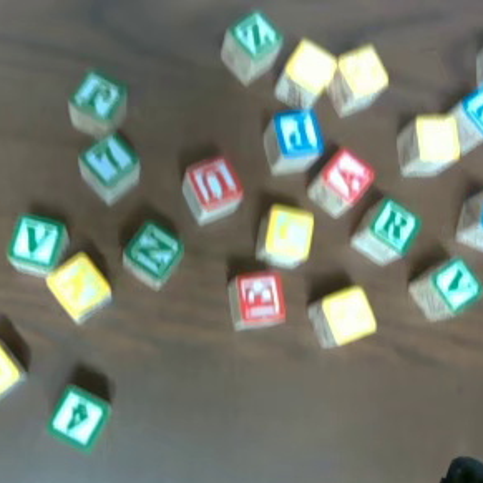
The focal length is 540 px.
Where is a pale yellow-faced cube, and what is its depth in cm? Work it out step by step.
Position in the image: (309, 72)
Opposite edges: (285, 66), (326, 86)
Apparent size = sqrt((326 - 285)**2 + (86 - 66)**2) = 46 px
Physical size ~ 3.1 cm
Depth = focal length * physical size / apparent size = 540 * 3.1 / 46 = 36.4 cm
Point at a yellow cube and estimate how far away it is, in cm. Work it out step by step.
Position in the image: (77, 282)
Opposite edges: (62, 264), (97, 308)
Apparent size = sqrt((97 - 62)**2 + (308 - 264)**2) = 56 px
Physical size ~ 3.5 cm
Depth = focal length * physical size / apparent size = 540 * 3.5 / 56 = 33.8 cm
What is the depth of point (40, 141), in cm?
38.3
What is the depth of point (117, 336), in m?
0.37
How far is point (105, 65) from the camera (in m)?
0.40
